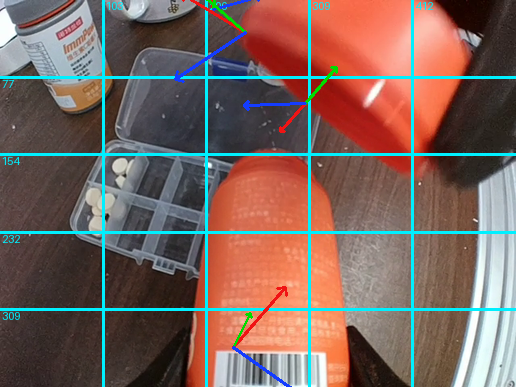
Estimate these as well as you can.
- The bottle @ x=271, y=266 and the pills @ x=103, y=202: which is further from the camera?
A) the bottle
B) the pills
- B
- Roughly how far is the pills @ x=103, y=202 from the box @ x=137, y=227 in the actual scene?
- 1 inch.
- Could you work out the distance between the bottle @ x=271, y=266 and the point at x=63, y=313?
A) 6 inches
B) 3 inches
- A
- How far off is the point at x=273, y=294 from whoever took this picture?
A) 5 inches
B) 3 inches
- B
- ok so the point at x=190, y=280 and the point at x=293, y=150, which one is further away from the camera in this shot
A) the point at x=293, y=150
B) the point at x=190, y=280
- A
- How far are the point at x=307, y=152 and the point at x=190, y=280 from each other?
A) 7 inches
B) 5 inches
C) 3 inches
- B
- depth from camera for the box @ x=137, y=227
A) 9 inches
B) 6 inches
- B
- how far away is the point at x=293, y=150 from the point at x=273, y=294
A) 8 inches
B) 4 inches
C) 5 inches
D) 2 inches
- C
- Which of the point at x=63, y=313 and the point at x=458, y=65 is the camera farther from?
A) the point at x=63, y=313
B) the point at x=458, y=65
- A
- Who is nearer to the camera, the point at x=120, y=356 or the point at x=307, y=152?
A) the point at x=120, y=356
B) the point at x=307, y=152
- A
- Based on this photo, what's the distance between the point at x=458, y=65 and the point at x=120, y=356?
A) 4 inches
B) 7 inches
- B
